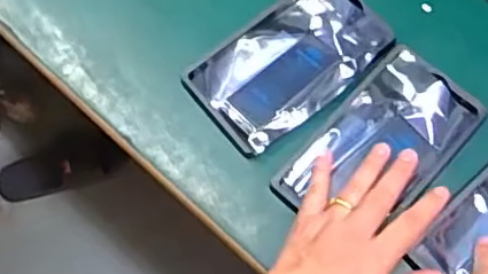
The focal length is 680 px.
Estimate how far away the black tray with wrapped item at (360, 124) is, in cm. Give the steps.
Opposite edges: (427, 62), (294, 208)
Physical span ≈ 15.3 cm
Apparent span = √((427 − 294)² + (208 − 62)²) = 197 px
Distance from the camera = focal length × physical span ÷ apparent span = 680 × 15.3 ÷ 197 = 52.8 cm
